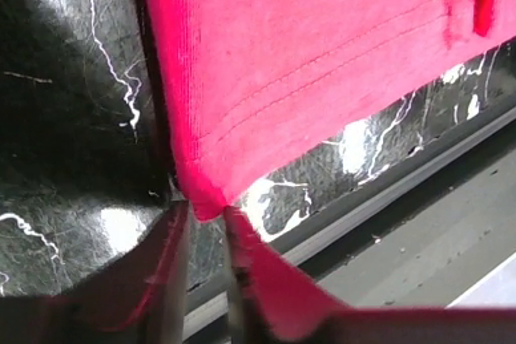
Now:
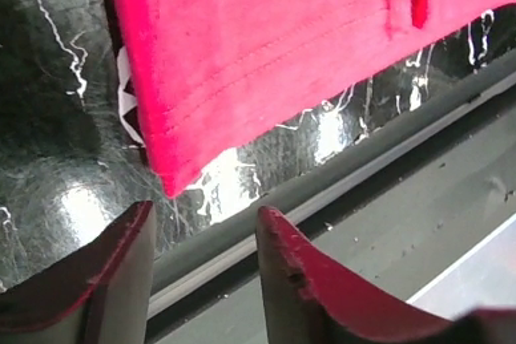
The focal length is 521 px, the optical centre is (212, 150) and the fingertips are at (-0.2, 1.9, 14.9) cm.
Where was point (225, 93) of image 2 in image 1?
[266, 113]
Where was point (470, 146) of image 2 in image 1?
out of view
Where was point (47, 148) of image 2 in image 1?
[96, 181]
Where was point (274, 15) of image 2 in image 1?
[325, 27]
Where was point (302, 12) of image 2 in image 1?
[356, 22]
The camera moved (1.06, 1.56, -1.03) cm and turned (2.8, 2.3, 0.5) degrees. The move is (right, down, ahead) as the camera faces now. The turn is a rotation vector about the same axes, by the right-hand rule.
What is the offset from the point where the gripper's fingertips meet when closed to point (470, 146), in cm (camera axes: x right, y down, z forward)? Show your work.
In image 1: out of view, so can't triangulate
Depth ≈ 29.8 cm
Right of the camera = (x - centre x) × depth / focal length = (470 - 212) × 29.8 / 521 = 14.8 cm
Down from the camera = (y - centre y) × depth / focal length = (146 - 150) × 29.8 / 521 = -0.2 cm
Offset = (right, down, depth) - fingertips = (14.8, -0.2, 29.8) - (-0.2, 1.9, 14.9) = (15.0, -2.1, 14.9) cm
Between the fingers? no
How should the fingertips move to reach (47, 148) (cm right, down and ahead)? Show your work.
In image 1: (96, 181)
Lens distortion: small
With the camera's turn undone = (96, 181) rotated by (-2.8, -2.3, -0.5) degrees = (74, 208)
Disparity in y = 208 - 148 = 60 px
Pixels from centre = 208 - 150 = 58 px
Depth = (focal length × move down - pixels from centre × move ahead) / disparity = (521 × 1.56 - 58 × (-1.03)) / 60 = (812.76 - (-59.74)) / 60 = 872.5 / 60 = 14.5 cm
Right of the camera = (x - centre x) × depth / focal length = (47 - 212) × 14.5 / 521 = -4.6 cm
Down from the camera = (y - centre y) × depth / focal length = (148 - 150) × 14.5 / 521 = -0.1 cm
Offset = (right, down, depth) - fingertips = (-4.6, -0.1, 14.5) - (-0.2, 1.9, 14.9) = (-4.4, -2.0, -0.4) cm
Between the fingers? maybe
